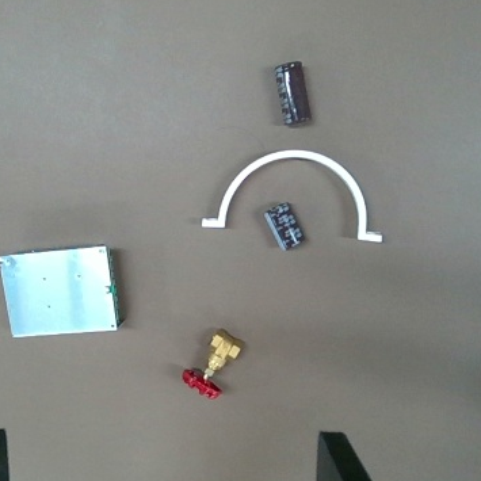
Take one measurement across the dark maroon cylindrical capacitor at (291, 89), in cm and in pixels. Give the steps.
Actual size ≈ 6.4 cm
Edges: (287, 62), (298, 124)
Size in the image = √((298 − 287)² + (124 − 62)²) = 63 px
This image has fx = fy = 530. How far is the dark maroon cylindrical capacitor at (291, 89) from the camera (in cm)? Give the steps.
Depth = focal length × actual size / size in the image = 530 × 6.4 / 63 = 53.8 cm
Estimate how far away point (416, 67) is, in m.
0.558
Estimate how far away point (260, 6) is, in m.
0.563
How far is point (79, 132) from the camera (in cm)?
60.7
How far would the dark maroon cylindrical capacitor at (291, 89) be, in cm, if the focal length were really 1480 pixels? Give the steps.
Depth = focal length × actual size / size in the image = 1480 × 6.4 / 63 = 150.3 cm
